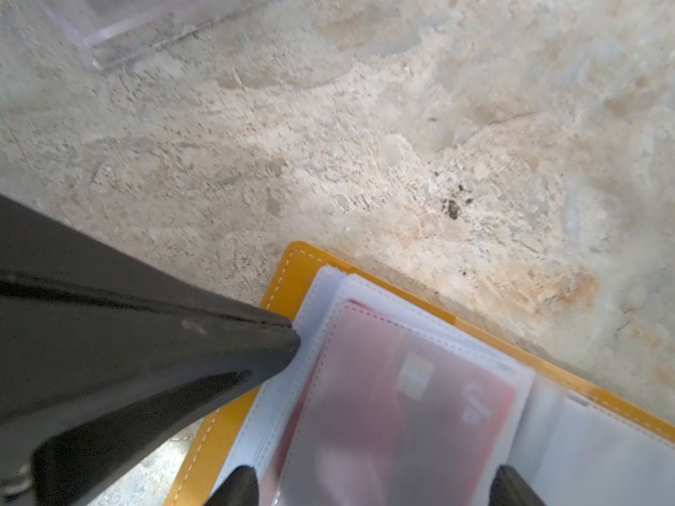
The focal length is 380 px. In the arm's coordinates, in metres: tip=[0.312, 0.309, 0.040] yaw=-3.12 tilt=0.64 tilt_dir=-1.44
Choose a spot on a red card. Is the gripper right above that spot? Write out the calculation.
Red card: at (372, 374)
Where the gripper would land: (366, 470)
Gap right in the picture ≈ 0.002 m
Gap up in the picture ≈ 0.025 m
Picture right, in the arm's axes = (cos(yaw), sin(yaw)) = (cos(-3.12), sin(-3.12)) = (-1.000, -0.022)
Picture up, in the arm's axes = (-sin(yaw), cos(yaw)) = (0.022, -1.000)
Move = gap right * picture right + gap up * picture up = 0.002 * (-1.000, -0.022) + 0.025 * (0.022, -1.000) = (-0.001, -0.025) m
New position = tip + move = (0.312, 0.309) + (-0.001, -0.025) = (0.311, 0.284) m
Distance to move = sqrt((-0.001)^2 + (-0.025)^2) = 0.025 m
Lined up (within 0.02 m)? 0.025 >= 0.02, so no
